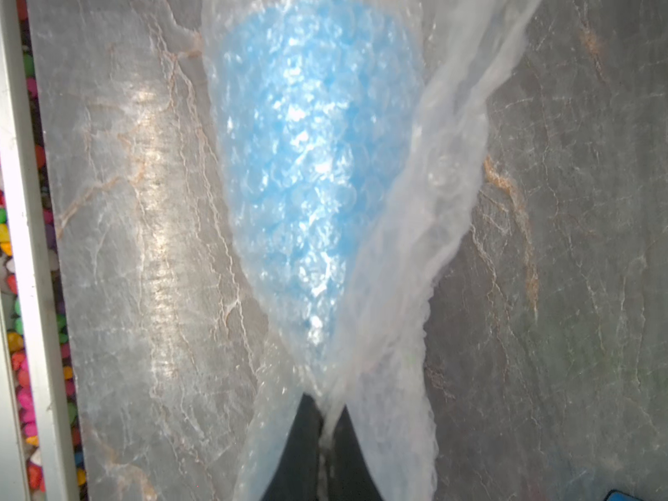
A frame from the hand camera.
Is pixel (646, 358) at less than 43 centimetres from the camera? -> yes
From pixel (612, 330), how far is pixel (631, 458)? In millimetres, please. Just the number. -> 107
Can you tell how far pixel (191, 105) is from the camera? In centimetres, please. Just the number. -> 14.9
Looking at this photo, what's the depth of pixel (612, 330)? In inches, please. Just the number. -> 9.2
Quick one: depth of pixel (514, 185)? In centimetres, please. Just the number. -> 20.1
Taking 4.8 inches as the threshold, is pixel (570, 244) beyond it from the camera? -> yes
